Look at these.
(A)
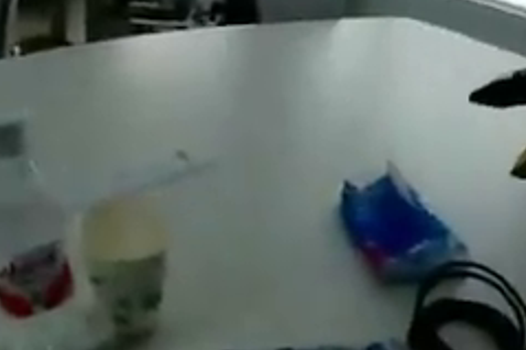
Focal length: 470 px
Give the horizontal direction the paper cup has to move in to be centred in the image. right
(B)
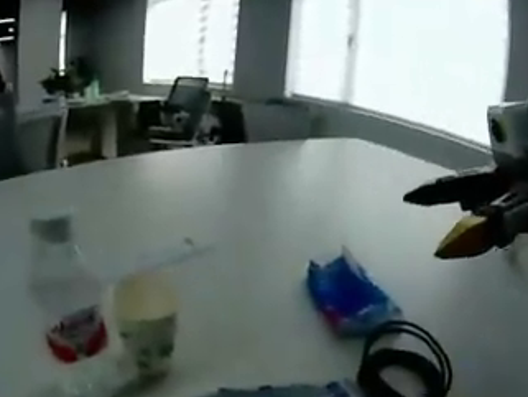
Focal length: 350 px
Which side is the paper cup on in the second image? left
